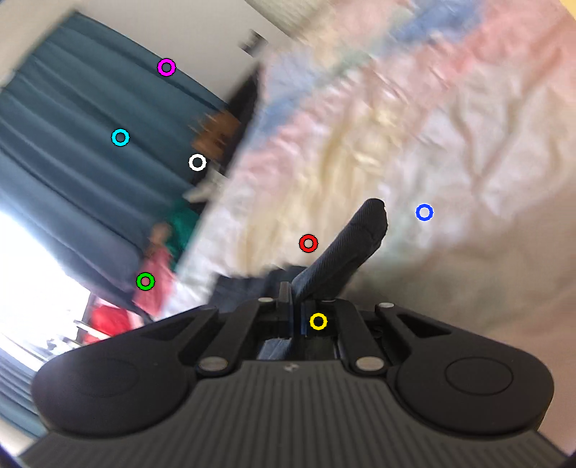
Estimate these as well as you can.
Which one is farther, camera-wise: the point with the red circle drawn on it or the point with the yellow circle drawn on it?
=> the point with the red circle drawn on it
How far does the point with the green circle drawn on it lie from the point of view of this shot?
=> approx. 1.35 m
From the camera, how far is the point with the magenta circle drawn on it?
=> approx. 1.59 m
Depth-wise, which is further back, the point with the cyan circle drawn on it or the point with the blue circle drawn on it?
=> the point with the cyan circle drawn on it
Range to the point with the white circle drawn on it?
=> approx. 1.71 m
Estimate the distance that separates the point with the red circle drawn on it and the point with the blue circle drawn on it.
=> approx. 0.16 m
